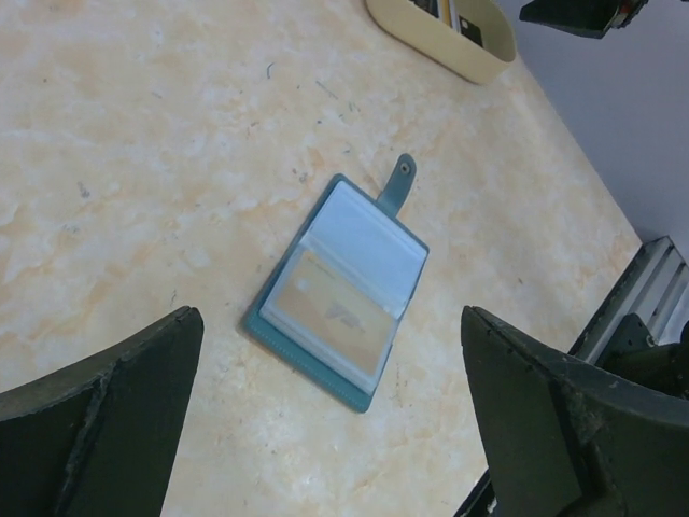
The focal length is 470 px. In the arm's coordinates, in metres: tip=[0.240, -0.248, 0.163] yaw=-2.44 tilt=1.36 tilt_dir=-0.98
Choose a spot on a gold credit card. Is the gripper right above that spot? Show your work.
Gold credit card: pixel (320, 301)
Going straight down, the gripper lands at: (206, 395)
Offset right in the image ≈ 0.067 m
Offset up in the image ≈ 0.067 m
Image right, in the arm's axes = (cos(yaw), sin(yaw)) = (cos(-2.44), sin(-2.44)) = (-0.764, -0.645)
Image up, in the arm's axes = (-sin(yaw), cos(yaw)) = (0.645, -0.764)
Move = offset right * image right + offset up * image up = 0.067 * (-0.764, -0.645) + 0.067 * (0.645, -0.764) = (-0.008, -0.094) m
New position = tip + move = (0.240, -0.248) + (-0.008, -0.094) = (0.232, -0.342) m
Length of the move = sqrt((-0.008)^2 + (-0.094)^2) = 0.094 m
Lined up (within 0.02 m)? 0.094 >= 0.02, so no
